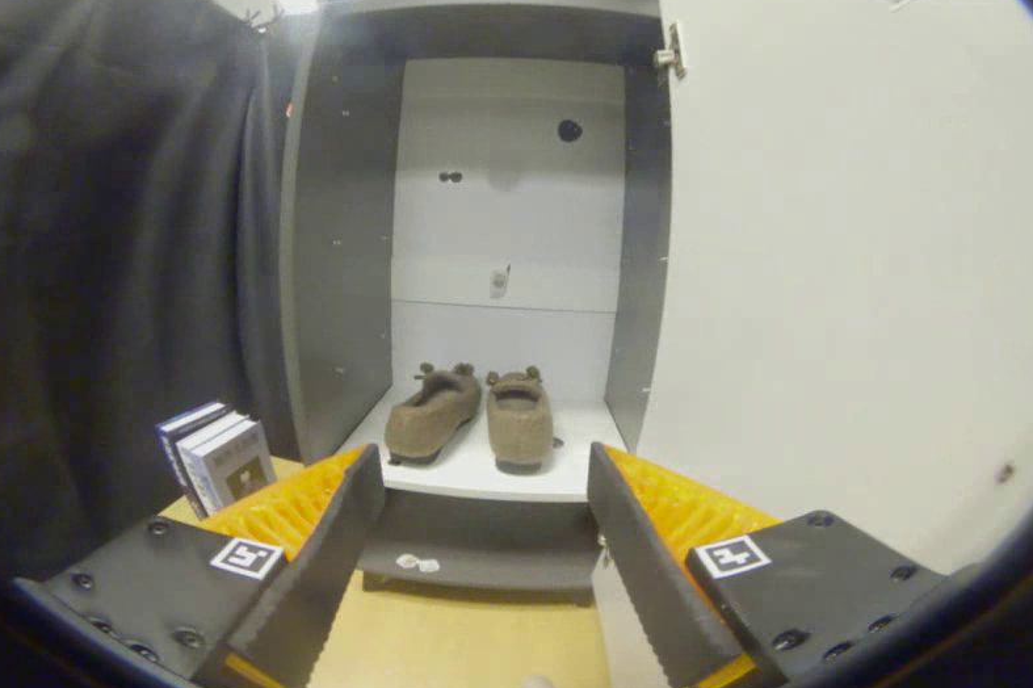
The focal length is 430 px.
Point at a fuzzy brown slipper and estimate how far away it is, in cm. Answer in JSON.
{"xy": [521, 414], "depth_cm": 43.7}
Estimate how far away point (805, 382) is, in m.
0.167
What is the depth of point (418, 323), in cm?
65.6
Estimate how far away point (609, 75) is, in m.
0.599
